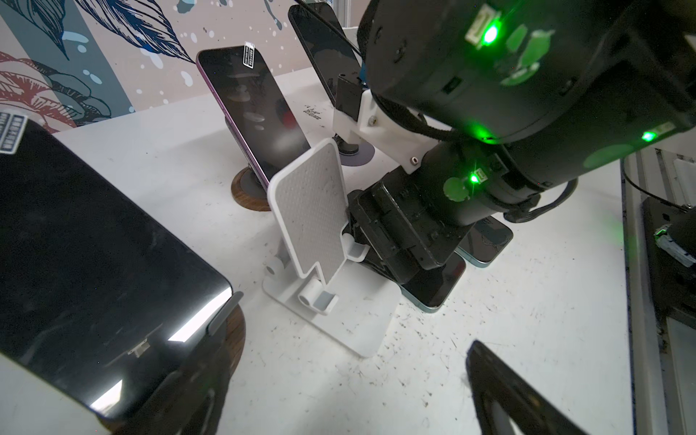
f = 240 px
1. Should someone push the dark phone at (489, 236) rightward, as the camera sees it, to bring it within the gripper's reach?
No.
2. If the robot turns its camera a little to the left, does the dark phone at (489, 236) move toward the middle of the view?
No.
